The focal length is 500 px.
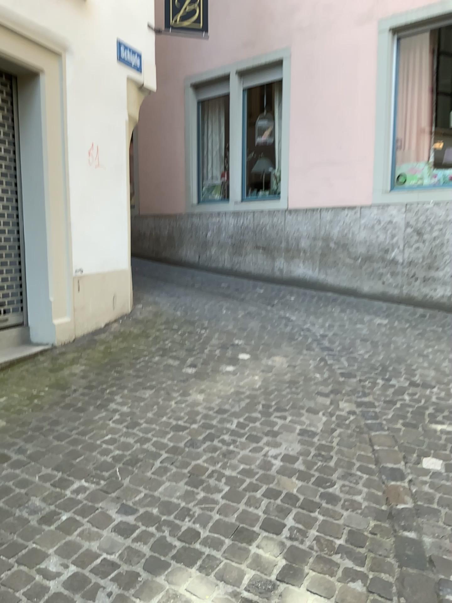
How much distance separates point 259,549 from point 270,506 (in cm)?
27

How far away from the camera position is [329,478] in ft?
7.79

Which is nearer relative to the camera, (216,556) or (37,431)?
(216,556)

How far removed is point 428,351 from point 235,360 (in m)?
1.65

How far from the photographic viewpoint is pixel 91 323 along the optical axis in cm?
485

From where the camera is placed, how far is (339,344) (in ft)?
14.8

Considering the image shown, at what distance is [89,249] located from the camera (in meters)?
4.96

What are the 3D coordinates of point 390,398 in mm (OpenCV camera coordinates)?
(1074, 644, 3293)

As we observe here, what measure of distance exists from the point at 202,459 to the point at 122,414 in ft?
2.36

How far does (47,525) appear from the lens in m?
2.05

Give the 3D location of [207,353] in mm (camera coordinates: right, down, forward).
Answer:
(-165, 446, 4180)

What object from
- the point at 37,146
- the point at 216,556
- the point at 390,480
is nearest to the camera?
the point at 216,556

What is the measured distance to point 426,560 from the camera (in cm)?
187

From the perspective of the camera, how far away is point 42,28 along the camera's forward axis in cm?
396

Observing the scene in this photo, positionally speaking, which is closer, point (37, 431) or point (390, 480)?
point (390, 480)

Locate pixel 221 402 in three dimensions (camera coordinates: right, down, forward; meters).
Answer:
(-0.04, 0.66, 3.20)

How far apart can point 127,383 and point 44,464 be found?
1068 mm

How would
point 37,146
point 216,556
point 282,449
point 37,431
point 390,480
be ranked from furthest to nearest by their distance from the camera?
point 37,146, point 37,431, point 282,449, point 390,480, point 216,556

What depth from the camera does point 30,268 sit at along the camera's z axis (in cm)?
441

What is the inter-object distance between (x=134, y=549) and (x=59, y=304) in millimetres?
2955

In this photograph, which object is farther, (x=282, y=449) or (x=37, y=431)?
(x=37, y=431)

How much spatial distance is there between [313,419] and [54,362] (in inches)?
83.3

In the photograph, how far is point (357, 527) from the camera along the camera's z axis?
203 centimetres
